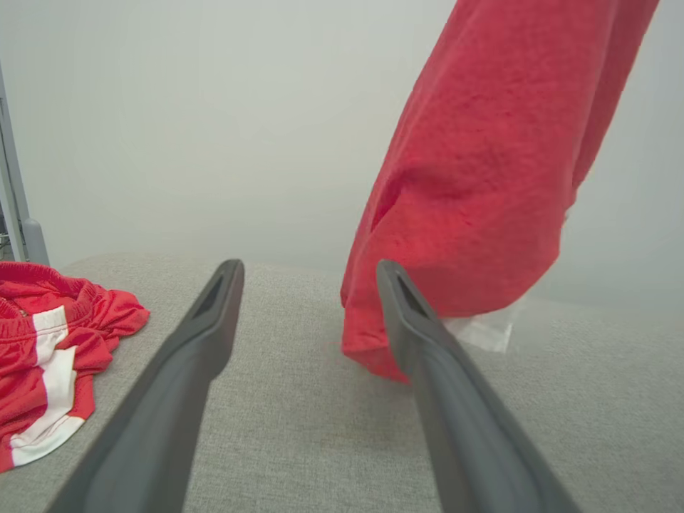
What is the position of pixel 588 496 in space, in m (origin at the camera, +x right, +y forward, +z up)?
(0.161, 0.233, -0.157)

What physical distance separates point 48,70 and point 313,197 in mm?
584

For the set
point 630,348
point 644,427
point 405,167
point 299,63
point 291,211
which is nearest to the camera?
point 405,167

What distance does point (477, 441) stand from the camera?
0.193 ft

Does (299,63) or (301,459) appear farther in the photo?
(299,63)

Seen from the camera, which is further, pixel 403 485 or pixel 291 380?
pixel 291 380

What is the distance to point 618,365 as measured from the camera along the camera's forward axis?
0.366m

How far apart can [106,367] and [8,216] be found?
823 mm

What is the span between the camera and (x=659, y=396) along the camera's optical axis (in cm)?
32.9

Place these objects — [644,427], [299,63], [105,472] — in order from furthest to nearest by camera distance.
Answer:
[299,63] → [644,427] → [105,472]

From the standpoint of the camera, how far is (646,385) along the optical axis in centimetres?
34.2

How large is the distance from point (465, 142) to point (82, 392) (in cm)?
29.4

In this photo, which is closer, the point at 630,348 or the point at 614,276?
the point at 630,348

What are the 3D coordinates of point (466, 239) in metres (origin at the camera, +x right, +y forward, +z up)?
(0.053, 0.152, 0.008)

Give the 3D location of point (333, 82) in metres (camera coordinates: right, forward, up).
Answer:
(-0.017, 0.636, 0.323)

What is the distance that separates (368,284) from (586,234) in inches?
30.20

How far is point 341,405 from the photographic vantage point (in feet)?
0.889

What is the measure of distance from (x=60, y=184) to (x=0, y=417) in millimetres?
729

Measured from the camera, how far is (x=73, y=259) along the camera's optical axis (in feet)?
2.680

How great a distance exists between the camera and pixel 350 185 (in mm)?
718

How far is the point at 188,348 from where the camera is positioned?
7.0 cm

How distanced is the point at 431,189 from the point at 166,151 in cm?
69.9

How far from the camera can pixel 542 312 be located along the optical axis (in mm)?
448
